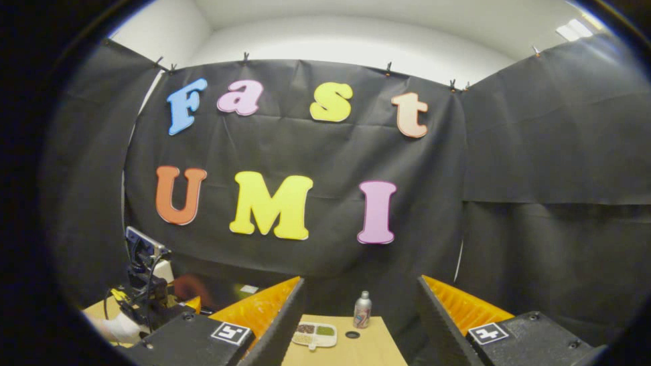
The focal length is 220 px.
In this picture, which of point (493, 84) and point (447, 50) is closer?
point (493, 84)

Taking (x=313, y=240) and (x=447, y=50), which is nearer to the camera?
(x=313, y=240)

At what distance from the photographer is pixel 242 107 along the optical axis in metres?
0.983

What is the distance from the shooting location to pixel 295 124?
96.6 cm

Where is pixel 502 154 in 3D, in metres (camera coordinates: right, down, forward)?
(0.726, -0.153, 0.666)

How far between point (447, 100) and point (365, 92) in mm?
488

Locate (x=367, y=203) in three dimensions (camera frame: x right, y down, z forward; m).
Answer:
(0.171, 0.096, 0.867)

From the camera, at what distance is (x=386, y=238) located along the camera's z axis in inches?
32.89

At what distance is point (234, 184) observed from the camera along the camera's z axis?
2.922 feet

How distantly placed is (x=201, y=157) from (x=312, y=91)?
0.658 meters

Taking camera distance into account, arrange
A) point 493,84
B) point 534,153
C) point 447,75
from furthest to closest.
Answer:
point 447,75
point 493,84
point 534,153

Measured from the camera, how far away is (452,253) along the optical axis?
821 mm

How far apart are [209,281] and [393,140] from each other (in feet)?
3.638

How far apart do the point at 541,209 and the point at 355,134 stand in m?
0.849

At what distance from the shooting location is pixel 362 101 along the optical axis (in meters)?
1.017

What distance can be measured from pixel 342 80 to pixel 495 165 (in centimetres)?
90.5

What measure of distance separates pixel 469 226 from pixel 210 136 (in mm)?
1304

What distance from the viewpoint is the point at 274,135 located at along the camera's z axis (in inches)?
37.36

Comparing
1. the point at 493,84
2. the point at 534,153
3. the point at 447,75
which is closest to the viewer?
the point at 534,153

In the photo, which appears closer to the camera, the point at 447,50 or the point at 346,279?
the point at 346,279

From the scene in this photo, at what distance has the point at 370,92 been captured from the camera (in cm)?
103.8

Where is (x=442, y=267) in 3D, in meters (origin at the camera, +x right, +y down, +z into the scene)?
(0.526, 0.443, 0.809)

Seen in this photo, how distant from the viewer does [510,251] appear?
1.715 ft
